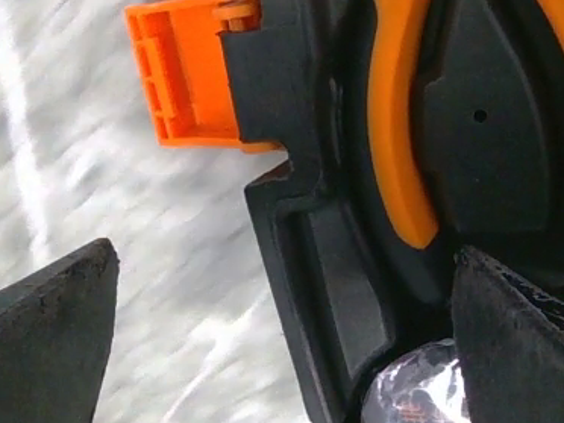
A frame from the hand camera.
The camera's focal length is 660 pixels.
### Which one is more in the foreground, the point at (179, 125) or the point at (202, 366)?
the point at (179, 125)

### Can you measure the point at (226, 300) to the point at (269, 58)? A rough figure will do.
0.09m

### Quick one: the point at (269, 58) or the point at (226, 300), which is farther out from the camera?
the point at (226, 300)

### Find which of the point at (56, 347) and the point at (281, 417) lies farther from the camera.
the point at (281, 417)

